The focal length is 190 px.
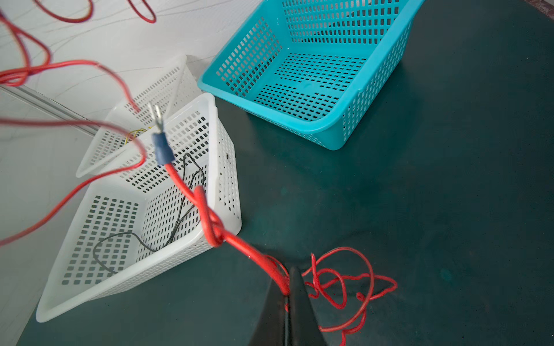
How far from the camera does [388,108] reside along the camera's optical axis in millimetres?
297

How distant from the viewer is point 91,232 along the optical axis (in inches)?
14.88

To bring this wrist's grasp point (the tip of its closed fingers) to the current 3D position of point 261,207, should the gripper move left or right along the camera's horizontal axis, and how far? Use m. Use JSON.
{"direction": "left", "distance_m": 0.037}

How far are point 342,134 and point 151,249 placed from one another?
1.324ft

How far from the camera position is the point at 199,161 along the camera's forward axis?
1.454ft

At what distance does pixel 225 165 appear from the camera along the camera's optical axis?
322 millimetres

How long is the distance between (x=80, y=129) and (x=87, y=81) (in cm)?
21.2

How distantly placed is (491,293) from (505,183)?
0.334 feet

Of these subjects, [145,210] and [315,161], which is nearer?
[315,161]

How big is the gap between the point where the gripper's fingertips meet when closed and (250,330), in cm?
20.3

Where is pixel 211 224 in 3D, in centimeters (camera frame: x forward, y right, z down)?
(7.8, -2.9, 2.1)

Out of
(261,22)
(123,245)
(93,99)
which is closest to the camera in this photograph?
(123,245)

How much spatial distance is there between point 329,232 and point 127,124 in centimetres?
73.7

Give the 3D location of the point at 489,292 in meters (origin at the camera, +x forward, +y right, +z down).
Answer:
(0.168, 0.178, 0.101)

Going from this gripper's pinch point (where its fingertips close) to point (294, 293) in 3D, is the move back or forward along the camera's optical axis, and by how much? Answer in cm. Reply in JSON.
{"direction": "back", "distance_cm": 2.4}

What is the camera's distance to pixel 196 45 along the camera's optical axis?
53.1 centimetres

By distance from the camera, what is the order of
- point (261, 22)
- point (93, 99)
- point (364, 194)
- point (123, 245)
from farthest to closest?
point (93, 99)
point (261, 22)
point (123, 245)
point (364, 194)

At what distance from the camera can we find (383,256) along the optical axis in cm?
21.4

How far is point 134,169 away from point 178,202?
0.431 feet

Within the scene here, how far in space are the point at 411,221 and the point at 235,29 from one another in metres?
0.559

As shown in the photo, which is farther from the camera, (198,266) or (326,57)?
(326,57)

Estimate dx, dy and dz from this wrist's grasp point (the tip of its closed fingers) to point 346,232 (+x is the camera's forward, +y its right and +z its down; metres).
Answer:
(0.148, 0.078, 0.023)

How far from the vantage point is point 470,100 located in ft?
0.814

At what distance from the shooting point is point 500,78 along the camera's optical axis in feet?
0.801

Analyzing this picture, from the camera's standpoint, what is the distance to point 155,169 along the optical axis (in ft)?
1.450

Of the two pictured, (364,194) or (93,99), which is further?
(93,99)

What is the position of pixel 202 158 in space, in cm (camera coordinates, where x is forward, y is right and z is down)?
(43.9, -18.2, -2.2)
